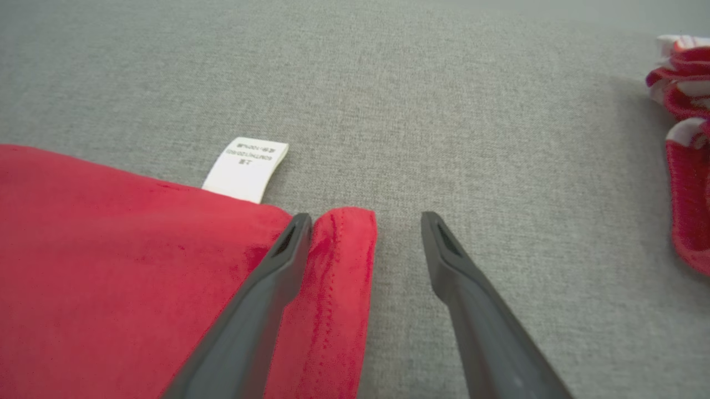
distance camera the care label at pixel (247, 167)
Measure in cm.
about 11.7 cm
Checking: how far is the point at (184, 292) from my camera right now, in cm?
about 9.7 cm
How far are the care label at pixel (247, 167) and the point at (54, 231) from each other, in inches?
about 3.1 in
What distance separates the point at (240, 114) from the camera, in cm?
about 14.0 cm
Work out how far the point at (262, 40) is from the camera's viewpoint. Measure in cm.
about 17.2 cm
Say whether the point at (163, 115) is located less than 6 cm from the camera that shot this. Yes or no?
no
